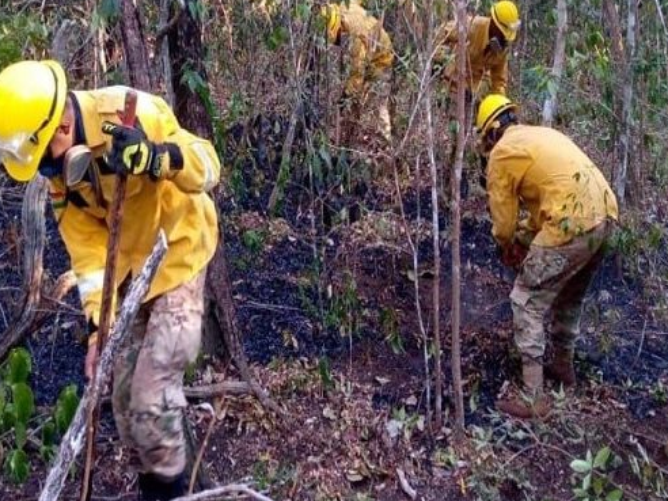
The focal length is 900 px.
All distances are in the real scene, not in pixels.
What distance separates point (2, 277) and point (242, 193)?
5.35 ft

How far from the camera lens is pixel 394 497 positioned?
3688 mm

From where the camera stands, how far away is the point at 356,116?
19.9ft

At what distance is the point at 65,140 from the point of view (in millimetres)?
2830

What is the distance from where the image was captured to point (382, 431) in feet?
13.2

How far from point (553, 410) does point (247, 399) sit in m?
1.43

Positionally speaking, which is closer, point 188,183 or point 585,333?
point 188,183

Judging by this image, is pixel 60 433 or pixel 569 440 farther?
pixel 569 440

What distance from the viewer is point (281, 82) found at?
5.88 metres

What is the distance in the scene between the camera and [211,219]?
3.36 meters

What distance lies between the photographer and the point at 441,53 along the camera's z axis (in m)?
4.27

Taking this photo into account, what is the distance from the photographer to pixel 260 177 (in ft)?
20.1

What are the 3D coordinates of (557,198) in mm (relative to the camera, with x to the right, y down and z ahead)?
(1052, -243, 4222)

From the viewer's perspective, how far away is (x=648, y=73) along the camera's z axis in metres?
5.29

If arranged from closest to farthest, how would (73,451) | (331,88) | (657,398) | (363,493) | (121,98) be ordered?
(73,451)
(121,98)
(363,493)
(657,398)
(331,88)

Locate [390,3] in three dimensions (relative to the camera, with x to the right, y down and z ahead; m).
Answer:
(0.31, -1.37, 4.97)

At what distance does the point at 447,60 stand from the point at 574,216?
0.93 m

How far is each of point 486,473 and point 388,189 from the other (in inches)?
94.8

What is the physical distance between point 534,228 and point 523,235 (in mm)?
97

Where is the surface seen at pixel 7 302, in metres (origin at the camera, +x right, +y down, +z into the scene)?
(-1.66, 0.26, 4.64)

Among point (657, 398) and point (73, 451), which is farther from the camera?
point (657, 398)

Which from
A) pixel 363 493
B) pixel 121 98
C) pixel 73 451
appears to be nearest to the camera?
pixel 73 451

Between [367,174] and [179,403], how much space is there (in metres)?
2.45
